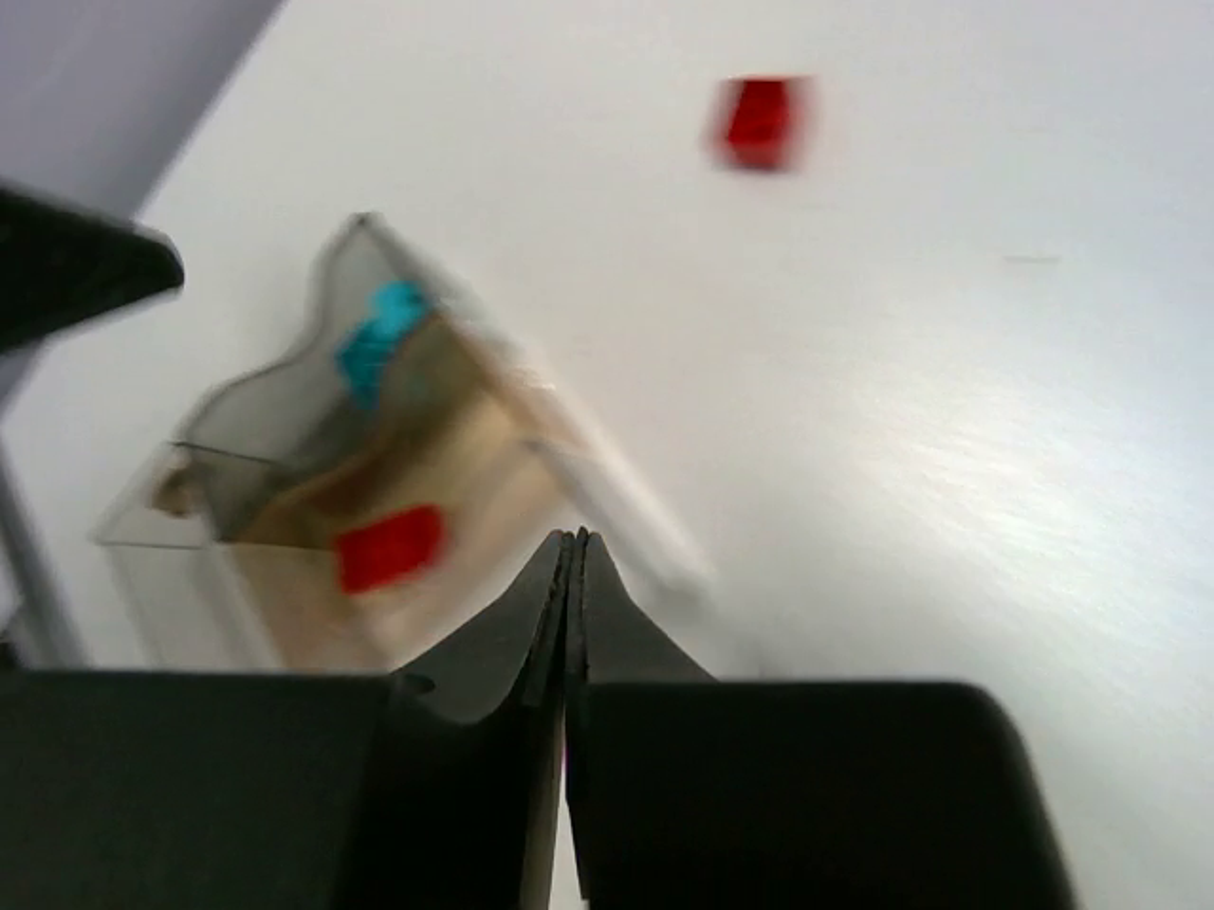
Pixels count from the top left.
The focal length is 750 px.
A person stands in front of the camera, facing it. Which of their hands, left or right, is nearer to the cyan legos?
=> Right
Cropping away the half of the image with the binned red lego at pixel [389, 546], which half would be kept, left or right?
=> Right
A curtain is lowered over the photo from its top edge. Which of the binned red lego at pixel [389, 546] or the cyan legos gets covered first?
=> The cyan legos
